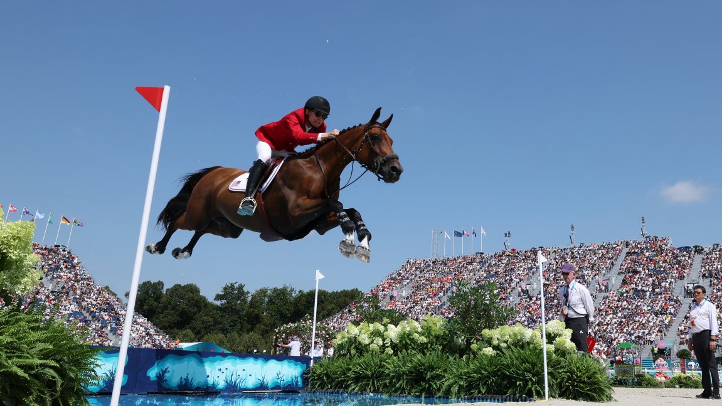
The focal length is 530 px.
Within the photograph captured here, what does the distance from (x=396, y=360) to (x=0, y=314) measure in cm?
638

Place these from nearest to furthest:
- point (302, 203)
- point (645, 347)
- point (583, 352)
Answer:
point (302, 203)
point (583, 352)
point (645, 347)

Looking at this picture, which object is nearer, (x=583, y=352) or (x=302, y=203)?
(x=302, y=203)

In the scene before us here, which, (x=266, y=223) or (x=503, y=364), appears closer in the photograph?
(x=266, y=223)

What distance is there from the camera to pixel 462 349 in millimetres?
9041

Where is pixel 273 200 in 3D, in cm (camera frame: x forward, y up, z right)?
(556, 3, -92)

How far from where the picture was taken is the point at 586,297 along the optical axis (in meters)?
7.57

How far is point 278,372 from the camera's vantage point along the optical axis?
10.4 m

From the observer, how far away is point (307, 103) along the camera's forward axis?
18.9ft

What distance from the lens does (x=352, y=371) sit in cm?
971

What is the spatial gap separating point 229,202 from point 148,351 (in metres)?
4.14

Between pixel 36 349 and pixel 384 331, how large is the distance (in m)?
7.07

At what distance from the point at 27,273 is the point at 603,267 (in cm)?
3797

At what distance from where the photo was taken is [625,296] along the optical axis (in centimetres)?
3160

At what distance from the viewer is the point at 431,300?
37326 mm

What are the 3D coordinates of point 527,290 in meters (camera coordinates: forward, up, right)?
(35.05, -5.82, 11.15)

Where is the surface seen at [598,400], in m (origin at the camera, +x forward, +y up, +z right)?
(6.85, -2.58, 3.11)

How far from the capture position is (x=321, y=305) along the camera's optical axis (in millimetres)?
51808

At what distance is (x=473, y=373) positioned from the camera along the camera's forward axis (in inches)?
305

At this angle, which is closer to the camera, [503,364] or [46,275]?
[503,364]

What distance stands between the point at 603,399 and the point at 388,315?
5435 millimetres

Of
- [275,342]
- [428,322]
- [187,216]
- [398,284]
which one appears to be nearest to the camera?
[187,216]

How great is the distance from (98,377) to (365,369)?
18.6 ft
